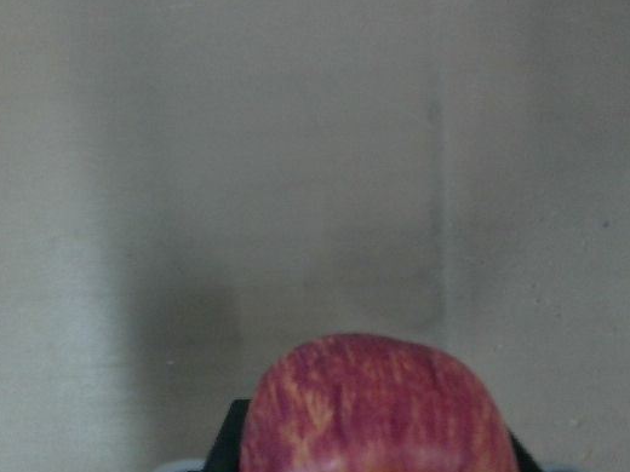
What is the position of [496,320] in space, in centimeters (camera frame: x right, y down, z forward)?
(6.1, 2.9, 19.0)

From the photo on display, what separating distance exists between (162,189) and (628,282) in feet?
0.520

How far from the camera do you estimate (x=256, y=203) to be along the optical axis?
186 mm

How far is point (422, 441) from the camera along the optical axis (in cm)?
10.1

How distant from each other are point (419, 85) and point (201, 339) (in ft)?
0.366

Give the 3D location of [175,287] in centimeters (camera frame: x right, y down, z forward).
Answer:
(-4.8, 1.8, 19.0)

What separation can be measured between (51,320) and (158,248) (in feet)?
0.149

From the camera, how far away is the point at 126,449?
0.197 m

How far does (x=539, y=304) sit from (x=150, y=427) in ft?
0.462

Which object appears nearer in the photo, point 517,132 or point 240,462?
point 240,462

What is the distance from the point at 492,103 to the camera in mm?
182

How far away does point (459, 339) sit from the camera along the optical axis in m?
0.191

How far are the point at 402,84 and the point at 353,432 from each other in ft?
0.386

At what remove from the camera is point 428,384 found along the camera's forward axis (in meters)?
0.112

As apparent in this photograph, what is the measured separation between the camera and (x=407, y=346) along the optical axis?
0.124m

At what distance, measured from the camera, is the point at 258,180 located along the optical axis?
18.5cm

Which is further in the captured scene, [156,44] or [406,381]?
[156,44]

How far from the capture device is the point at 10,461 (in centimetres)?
19.8

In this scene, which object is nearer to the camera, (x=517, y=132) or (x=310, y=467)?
(x=310, y=467)

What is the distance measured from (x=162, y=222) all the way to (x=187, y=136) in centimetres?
3.0

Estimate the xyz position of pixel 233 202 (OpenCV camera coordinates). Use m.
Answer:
(-0.027, -0.011, 0.186)
